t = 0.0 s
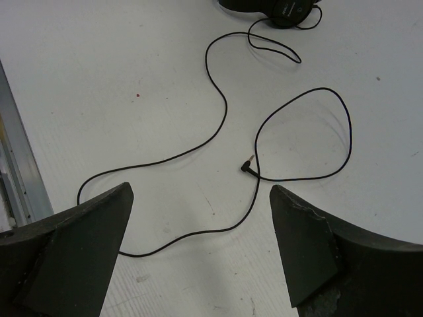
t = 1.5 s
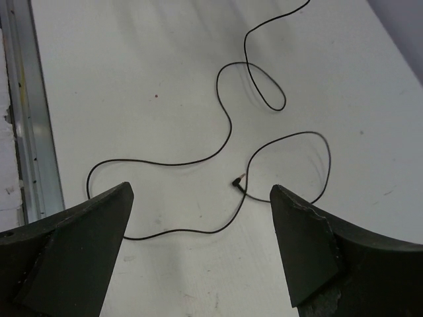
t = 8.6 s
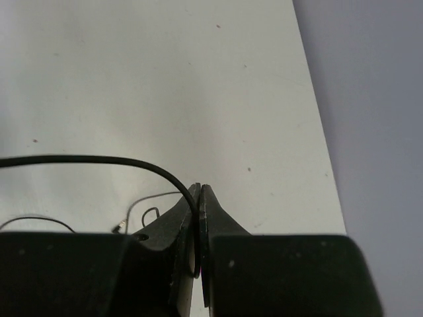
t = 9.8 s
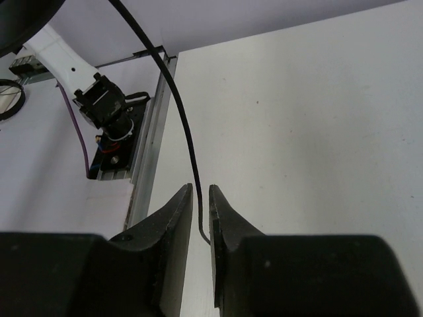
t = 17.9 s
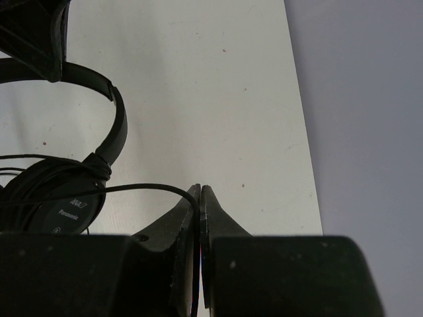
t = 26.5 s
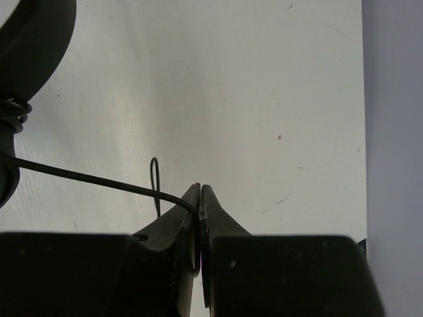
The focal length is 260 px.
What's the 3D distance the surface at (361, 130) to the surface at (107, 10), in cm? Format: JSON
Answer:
{"value_cm": 48.7}
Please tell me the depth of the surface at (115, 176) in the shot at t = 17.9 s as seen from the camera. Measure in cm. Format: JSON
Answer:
{"value_cm": 42.2}
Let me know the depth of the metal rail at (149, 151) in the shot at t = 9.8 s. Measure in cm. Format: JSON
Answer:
{"value_cm": 56.3}
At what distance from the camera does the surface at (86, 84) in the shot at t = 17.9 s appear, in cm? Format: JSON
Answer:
{"value_cm": 25.0}
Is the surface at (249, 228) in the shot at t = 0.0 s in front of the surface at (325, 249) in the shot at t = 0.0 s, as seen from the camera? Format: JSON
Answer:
{"value": false}
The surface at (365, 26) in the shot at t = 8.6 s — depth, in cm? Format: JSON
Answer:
{"value_cm": 47.3}
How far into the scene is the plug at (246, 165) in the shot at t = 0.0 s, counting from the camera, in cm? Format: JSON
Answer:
{"value_cm": 31.4}
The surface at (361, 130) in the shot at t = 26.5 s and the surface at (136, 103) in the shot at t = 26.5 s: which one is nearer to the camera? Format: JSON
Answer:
{"value": "surface at (136, 103) in the shot at t = 26.5 s"}
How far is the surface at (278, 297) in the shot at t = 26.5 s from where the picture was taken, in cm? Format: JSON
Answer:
{"value_cm": 3.1}
